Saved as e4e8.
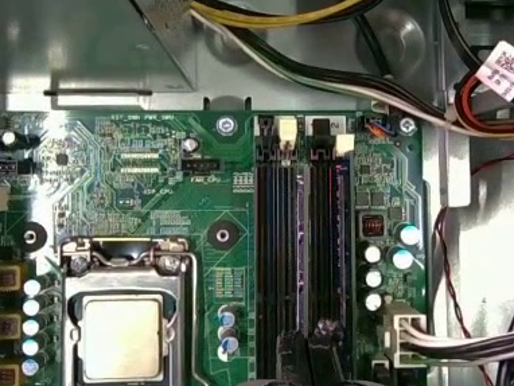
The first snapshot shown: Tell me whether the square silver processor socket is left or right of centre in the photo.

left

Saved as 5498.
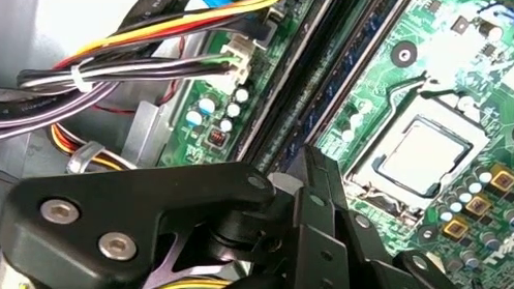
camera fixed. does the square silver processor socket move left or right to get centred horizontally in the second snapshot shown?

left

